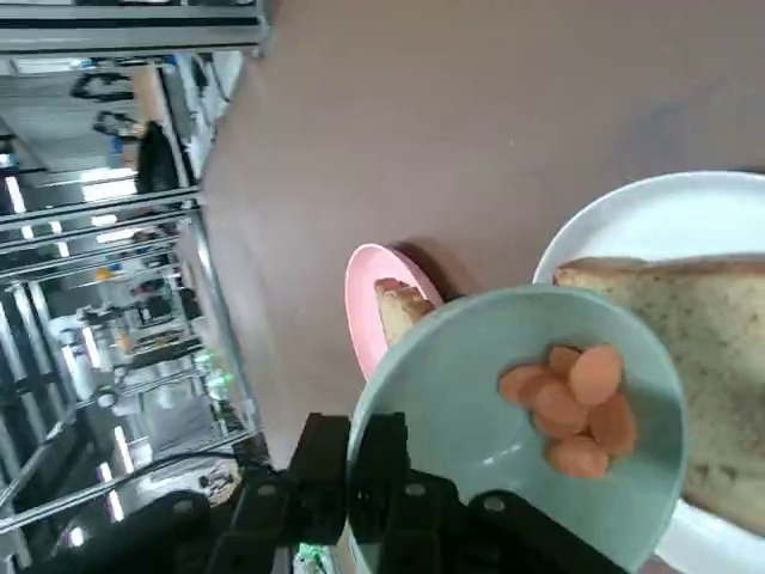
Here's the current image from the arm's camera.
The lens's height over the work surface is 201 mm.
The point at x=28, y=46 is 260 mm above the work surface.
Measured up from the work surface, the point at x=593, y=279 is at 24 mm.
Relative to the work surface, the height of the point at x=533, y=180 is 0 mm.
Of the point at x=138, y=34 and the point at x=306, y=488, the point at x=306, y=488 is higher.
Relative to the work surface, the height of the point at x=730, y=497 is 25 mm.
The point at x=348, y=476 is 173 mm above the work surface.
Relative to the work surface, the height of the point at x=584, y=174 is 0 mm.
